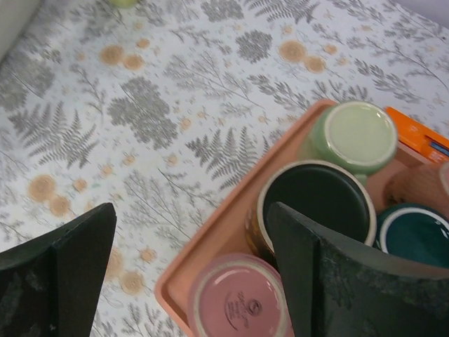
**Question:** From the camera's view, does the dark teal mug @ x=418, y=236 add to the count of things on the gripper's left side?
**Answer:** no

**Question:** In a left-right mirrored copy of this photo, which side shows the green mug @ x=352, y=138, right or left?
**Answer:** left

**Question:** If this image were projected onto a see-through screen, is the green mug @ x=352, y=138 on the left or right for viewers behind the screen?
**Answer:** left

